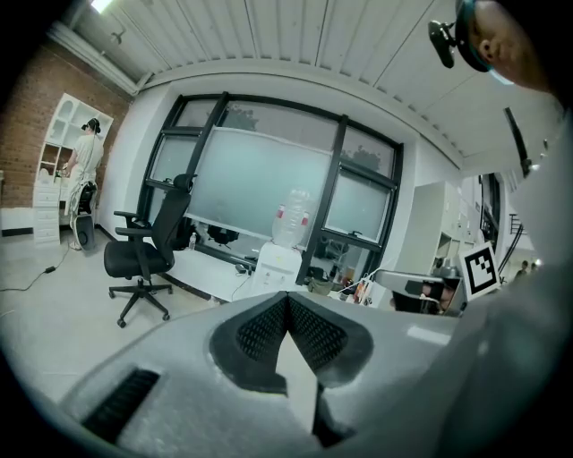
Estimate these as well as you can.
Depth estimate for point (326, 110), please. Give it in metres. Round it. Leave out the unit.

1.4

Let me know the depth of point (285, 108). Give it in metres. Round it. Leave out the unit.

1.5

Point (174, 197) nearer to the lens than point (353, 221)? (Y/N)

Y

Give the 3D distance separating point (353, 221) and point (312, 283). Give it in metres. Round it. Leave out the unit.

0.9

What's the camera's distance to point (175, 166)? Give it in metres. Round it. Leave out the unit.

1.5

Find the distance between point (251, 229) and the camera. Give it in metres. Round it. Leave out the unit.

1.6

